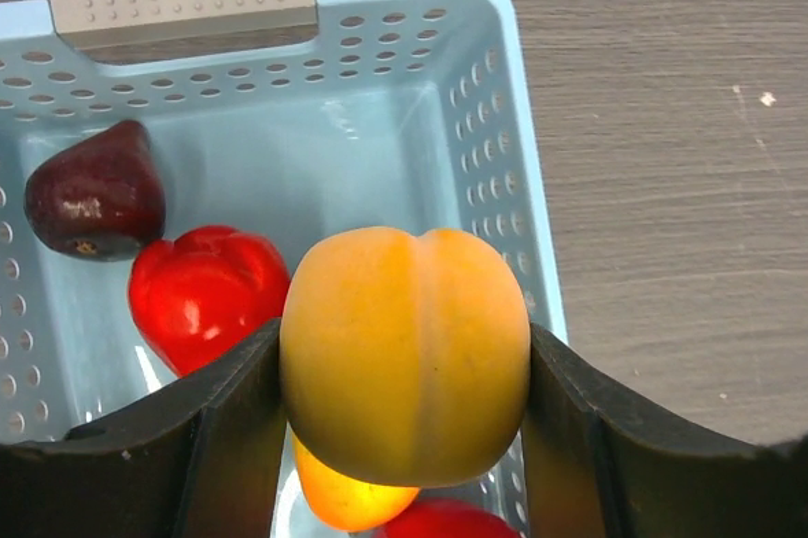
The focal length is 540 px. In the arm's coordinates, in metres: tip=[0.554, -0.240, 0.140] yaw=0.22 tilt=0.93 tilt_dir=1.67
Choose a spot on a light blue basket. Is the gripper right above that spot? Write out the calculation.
Light blue basket: at (382, 120)
Going straight down, the gripper lands at: (399, 332)
Error right in the picture ≈ 0.006 m (measured in the arm's xy plane; from this camera angle, the point appears left of the landing spot)
Error up in the picture ≈ 0.092 m
Picture right, in the arm's axes = (cos(yaw), sin(yaw)) = (cos(0.22), sin(0.22)) = (0.976, 0.218)
Picture up, in the arm's axes = (-sin(yaw), cos(yaw)) = (-0.218, 0.976)
Move = error right × picture right + error up × picture up = 0.006 × (0.976, 0.218) + 0.092 × (-0.218, 0.976) = (-0.014, 0.091) m
Target = tip + move = (0.554, -0.240) + (-0.014, 0.091) = (0.540, -0.149) m
Length of the move = √((-0.014)² + 0.091²) = 0.092 m
Lined up (within 0.02 m)? 0.092 ≥ 0.02, so no
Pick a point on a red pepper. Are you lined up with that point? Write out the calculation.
Red pepper: at (203, 290)
Going straight down, the gripper lands at: (399, 332)
Error right in the picture ≈ -0.063 m
Error up in the picture ≈ 0.011 m
Picture right, in the arm's axes = (cos(yaw), sin(yaw)) = (cos(0.22), sin(0.22)) = (0.976, 0.218)
Picture up, in the arm's axes = (-sin(yaw), cos(yaw)) = (-0.218, 0.976)
Move = error right × picture right + error up × picture up = -0.063 × (0.976, 0.218) + 0.011 × (-0.218, 0.976) = (-0.064, -0.003) m
Target = tip + move = (0.554, -0.240) + (-0.064, -0.003) = (0.490, -0.243) m
Length of the move = √((-0.064)² + (-0.003)²) = 0.064 m
Lined up (within 0.02 m)? 0.064 ≥ 0.02, so no
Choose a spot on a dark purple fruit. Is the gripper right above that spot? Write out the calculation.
Dark purple fruit: at (96, 192)
Going straight down, the gripper lands at: (399, 332)
Error right in the picture ≈ -0.104 m
Error up in the picture ≈ 0.046 m
Picture right, in the arm's axes = (cos(yaw), sin(yaw)) = (cos(0.22), sin(0.22)) = (0.976, 0.218)
Picture up, in the arm's axes = (-sin(yaw), cos(yaw)) = (-0.218, 0.976)
Move = error right × picture right + error up × picture up = -0.104 × (0.976, 0.218) + 0.046 × (-0.218, 0.976) = (-0.112, 0.022) m
Target = tip + move = (0.554, -0.240) + (-0.112, 0.022) = (0.442, -0.218) m
Length of the move = √((-0.112)² + 0.022²) = 0.114 m
Lined up (within 0.02 m)? 0.114 ≥ 0.02, so no
